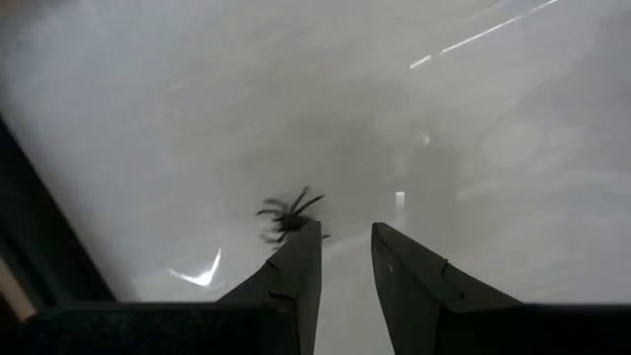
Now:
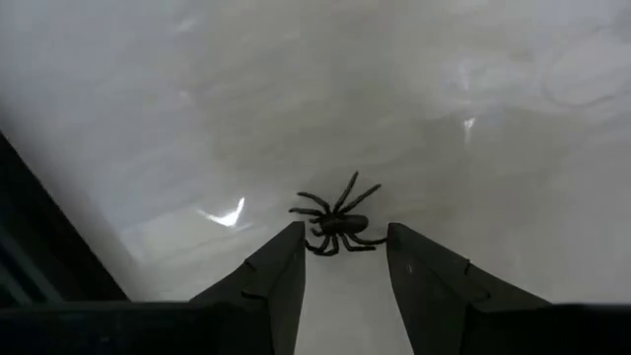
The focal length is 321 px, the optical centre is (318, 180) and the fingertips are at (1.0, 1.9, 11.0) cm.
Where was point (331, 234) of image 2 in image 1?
[289, 230]
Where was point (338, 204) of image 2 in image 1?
[294, 205]
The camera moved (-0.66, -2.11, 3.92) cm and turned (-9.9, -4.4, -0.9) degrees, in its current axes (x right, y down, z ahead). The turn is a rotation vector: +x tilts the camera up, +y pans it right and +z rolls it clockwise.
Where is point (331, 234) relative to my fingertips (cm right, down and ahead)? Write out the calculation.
Match in image 1: (289, 230)
Lens distortion: small
Corrected for the turn = (289, 230) rotated by (9.9, 4.4, 0.9) degrees = (314, 174)
Disparity in y = 174 - 234 = -60 px
Pixels from centre = 174 - 180 = -6 px
Depth = (focal length · move down - pixels from centre · move ahead) / disparity = (321 · (-2.11) - (-6) · 3.92) / (-60) = (-677.31 - (-23.52)) / (-60) = -653.79 / (-60) = 10.9 cm
Right of the camera = (x - centre x) · depth / focal length = (331 - 318) · 10.9 / 321 = 0.4 cm
Down from the camera = (y - centre y) · depth / focal length = (234 - 180) · 10.9 / 321 = 1.8 cm
Offset = (right, down, depth) - fingertips = (0.4, 1.8, 10.9) - (1.0, 1.9, 11.0) = (-0.6, -0.1, -0.1) cm
Between the fingers? yes
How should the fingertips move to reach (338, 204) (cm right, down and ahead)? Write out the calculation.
Match in image 1: (294, 205)
Lens distortion: small
Corrected for the turn = (294, 205) rotated by (9.9, 4.4, 0.9) degrees = (319, 149)
Disparity in y = 149 - 204 = -55 px
Pixels from centre = 149 - 180 = -31 px
Depth = (focal length · move down - pixels from centre · move ahead) / disparity = (321 · (-2.11) - (-31) · 3.92) / (-55) = (-677.31 - (-121.52)) / (-55) = -555.79 / (-55) = 10.1 cm
Right of the camera = (x - centre x) · depth / focal length = (338 - 318) · 10.1 / 321 = 0.6 cm
Down from the camera = (y - centre y) · depth / focal length = (204 - 180) · 10.1 / 321 = 0.8 cm
Offset = (right, down, depth) - fingertips = (0.6, 0.8, 10.1) - (1.0, 1.9, 11.0) = (-0.4, -1.1, -0.9) cm
Between the fingers? maybe
